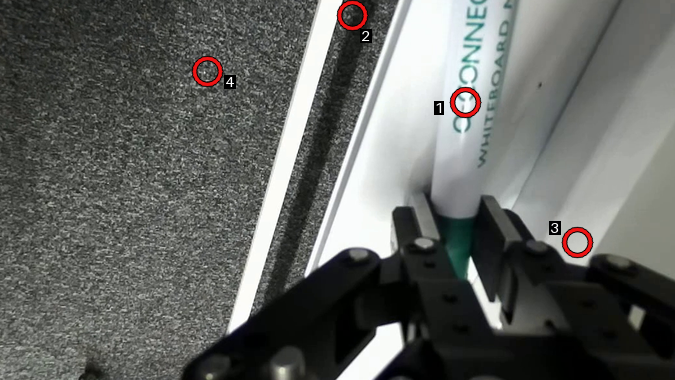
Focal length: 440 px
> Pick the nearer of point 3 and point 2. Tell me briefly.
Point 3.
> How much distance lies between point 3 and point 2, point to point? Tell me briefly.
About 69.1 centimeters.
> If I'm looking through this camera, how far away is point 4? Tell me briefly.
Estimated at 75.7 centimeters.
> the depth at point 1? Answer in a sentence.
Point 1 sits about 14.3 centimeters away.
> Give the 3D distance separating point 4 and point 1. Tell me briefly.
Looks like 68.7 centimeters.
